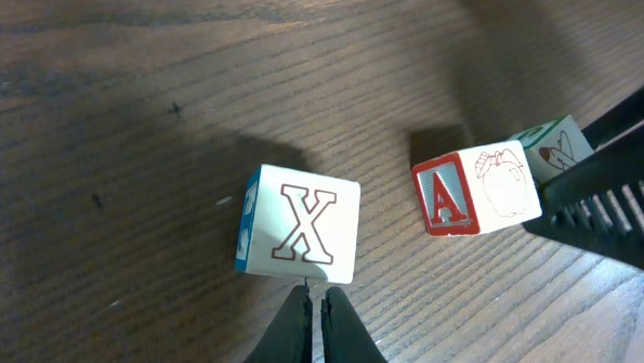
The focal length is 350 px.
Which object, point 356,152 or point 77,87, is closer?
point 77,87

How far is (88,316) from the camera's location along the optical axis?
0.329ft

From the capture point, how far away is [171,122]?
11.8 cm

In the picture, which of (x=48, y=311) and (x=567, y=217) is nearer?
(x=48, y=311)

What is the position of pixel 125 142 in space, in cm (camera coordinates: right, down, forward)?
(-6.4, -1.3, 11.2)

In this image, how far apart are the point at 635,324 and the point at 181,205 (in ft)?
0.727

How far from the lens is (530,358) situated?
151 mm

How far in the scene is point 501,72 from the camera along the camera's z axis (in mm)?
177

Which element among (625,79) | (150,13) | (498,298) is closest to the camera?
(150,13)

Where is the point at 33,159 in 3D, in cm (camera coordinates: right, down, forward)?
(-8.6, -0.6, 10.3)

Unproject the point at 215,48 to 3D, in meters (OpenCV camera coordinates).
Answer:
(-0.039, -0.049, 0.128)

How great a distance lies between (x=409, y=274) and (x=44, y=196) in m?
0.126

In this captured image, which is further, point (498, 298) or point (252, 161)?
point (498, 298)

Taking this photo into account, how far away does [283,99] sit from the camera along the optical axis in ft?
0.438

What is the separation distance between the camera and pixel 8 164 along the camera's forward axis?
100 mm

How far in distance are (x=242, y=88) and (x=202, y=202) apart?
4.4cm

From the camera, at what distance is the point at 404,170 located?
0.146m

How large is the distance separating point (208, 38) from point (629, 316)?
0.234 metres

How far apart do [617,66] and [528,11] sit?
0.071m

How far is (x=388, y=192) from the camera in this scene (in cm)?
14.2

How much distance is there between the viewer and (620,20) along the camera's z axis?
221mm

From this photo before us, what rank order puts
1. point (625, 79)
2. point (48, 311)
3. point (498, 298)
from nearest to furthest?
point (48, 311) → point (498, 298) → point (625, 79)

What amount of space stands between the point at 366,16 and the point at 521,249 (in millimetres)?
126
